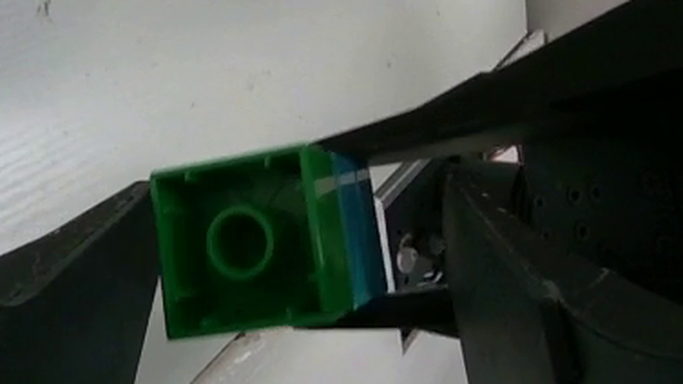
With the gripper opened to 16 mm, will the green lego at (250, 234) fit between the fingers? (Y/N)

N

